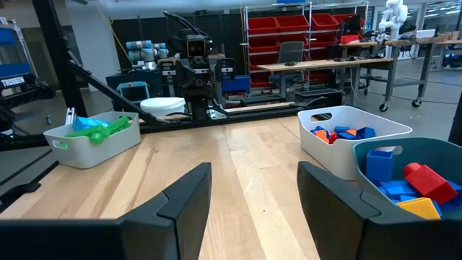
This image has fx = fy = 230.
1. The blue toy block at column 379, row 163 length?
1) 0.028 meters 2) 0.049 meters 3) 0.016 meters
2
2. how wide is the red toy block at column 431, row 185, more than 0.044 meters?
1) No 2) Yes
1
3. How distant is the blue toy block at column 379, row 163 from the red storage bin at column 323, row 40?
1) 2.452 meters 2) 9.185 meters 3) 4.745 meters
3
